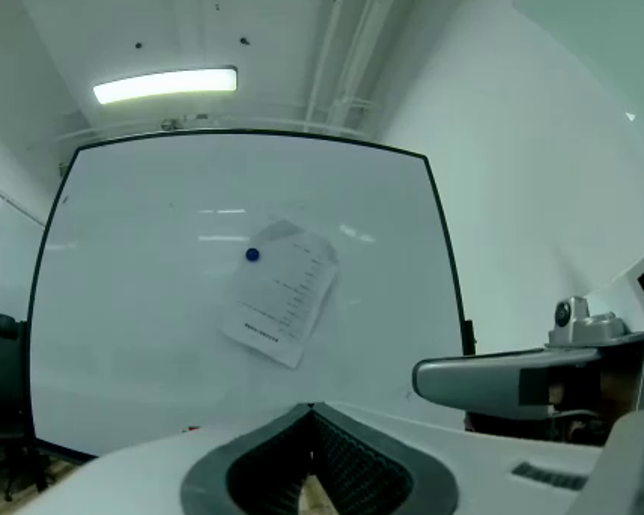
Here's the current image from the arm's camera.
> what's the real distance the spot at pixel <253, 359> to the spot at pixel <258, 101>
My estimate is 103.0 in.
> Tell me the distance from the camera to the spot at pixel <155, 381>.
Close to 13.9 in.
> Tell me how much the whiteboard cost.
Can't tell from the photo.
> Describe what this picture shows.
A wide-angle view of a whiteboard with a sheet of paper pinned to it by a magnet, with a lit ceiling light above and parts of a robot or gripper in the foreground.
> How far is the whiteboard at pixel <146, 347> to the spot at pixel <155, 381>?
They're about 3.0 in apart.
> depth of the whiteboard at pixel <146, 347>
I'd say 14.8 in.
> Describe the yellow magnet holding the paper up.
The magnet holding the paper is blue, not yellow, and it is small and round.
